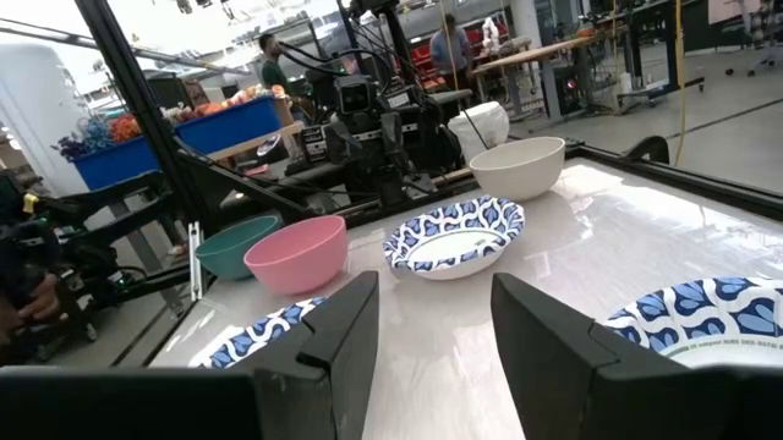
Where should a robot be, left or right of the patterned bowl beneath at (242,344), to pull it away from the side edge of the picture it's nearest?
right

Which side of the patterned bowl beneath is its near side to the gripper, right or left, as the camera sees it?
right

